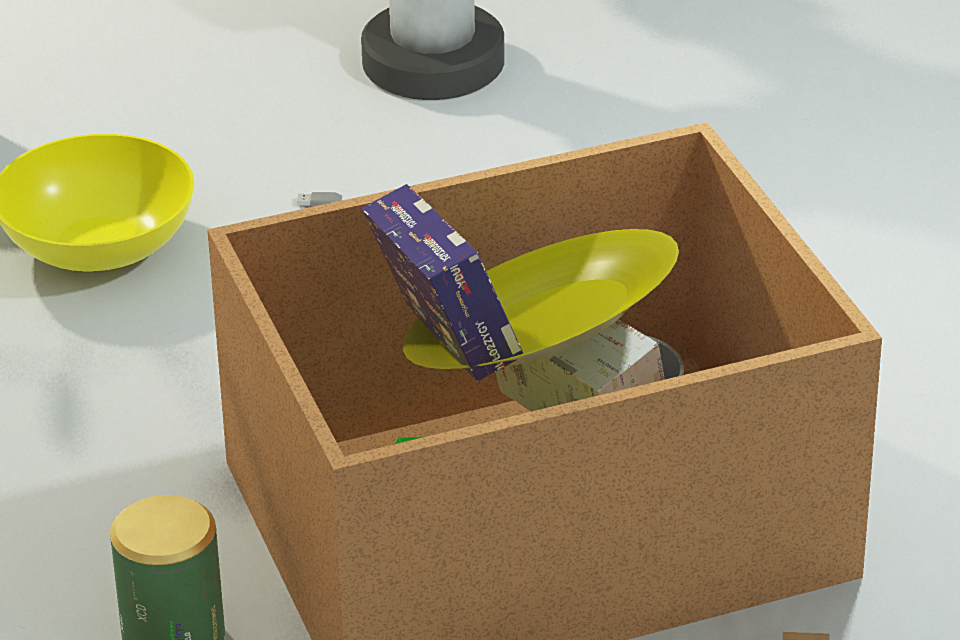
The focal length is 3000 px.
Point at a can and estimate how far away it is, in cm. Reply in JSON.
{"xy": [167, 570], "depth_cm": 207.4}
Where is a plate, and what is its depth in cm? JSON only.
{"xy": [564, 293], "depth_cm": 220.2}
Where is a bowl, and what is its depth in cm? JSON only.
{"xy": [95, 200], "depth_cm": 260.9}
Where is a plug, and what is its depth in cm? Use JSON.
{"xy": [318, 198], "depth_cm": 260.9}
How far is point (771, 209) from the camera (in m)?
2.208
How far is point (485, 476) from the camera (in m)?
2.020
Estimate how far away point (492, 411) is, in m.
2.371
